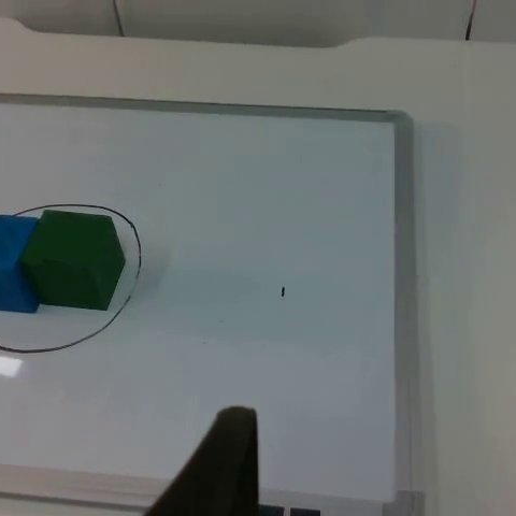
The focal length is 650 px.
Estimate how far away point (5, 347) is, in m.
0.458
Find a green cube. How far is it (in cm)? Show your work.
Pixel: (72, 258)
Edge pixels: (23, 254), (124, 264)
Size in pixels = √((124 - 23)² + (264 - 254)²) = 101 px
Real size ≈ 7.2 cm
Distance from the camera = focal length × real size / size in pixels = 650 × 7.2 / 101 = 46.3 cm
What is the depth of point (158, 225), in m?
0.532
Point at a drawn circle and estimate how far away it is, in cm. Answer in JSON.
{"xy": [133, 268], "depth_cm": 50.1}
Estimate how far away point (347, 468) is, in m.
0.395
